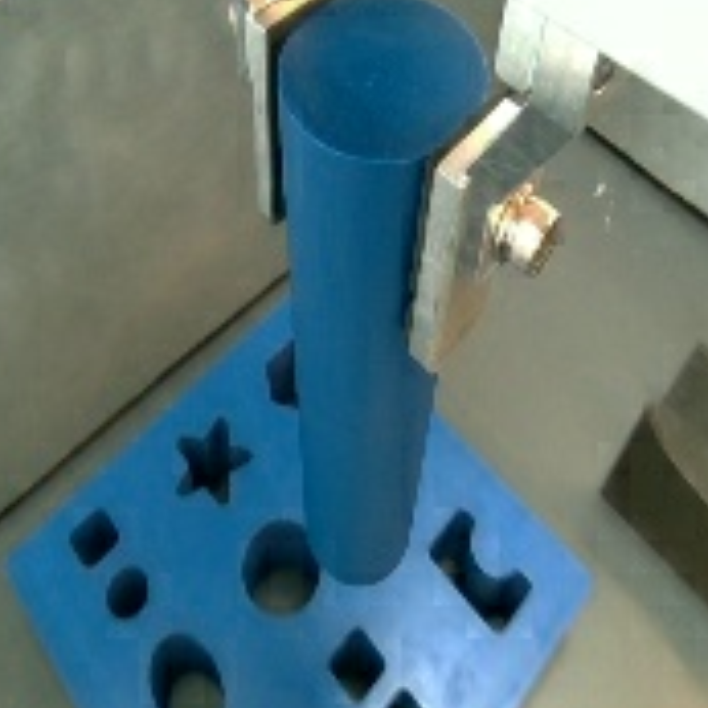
[request] Do you think the peg seen at 366,308 or the spot at pixel 521,128 is closer to the camera?
[1] the spot at pixel 521,128 [2] the peg seen at 366,308
[reply] 1
[request] Estimate the camera's range to the spot at pixel 30,22.
[1] 40 centimetres [2] 11 centimetres [3] 75 centimetres [4] 21 centimetres
[reply] 1
[request] please estimate depth for the spot at pixel 141,669
[1] 15 centimetres [2] 7 centimetres [3] 65 centimetres [4] 31 centimetres
[reply] 4
[request] The spot at pixel 186,133 farther than the spot at pixel 292,644 by?
[1] 3 centimetres [2] 31 centimetres [3] 14 centimetres [4] 7 centimetres
[reply] 3
[request] Is the spot at pixel 223,202 less than 40 centimetres out from the lens?
[1] No [2] Yes
[reply] 1
[request] How far does the spot at pixel 186,133 sit from the spot at pixel 521,128?
[1] 76 centimetres [2] 145 centimetres [3] 277 centimetres [4] 40 centimetres
[reply] 4
[request] Estimate how far from the lens the spot at pixel 59,407 is.
[1] 72 centimetres [2] 43 centimetres [3] 121 centimetres [4] 202 centimetres
[reply] 2
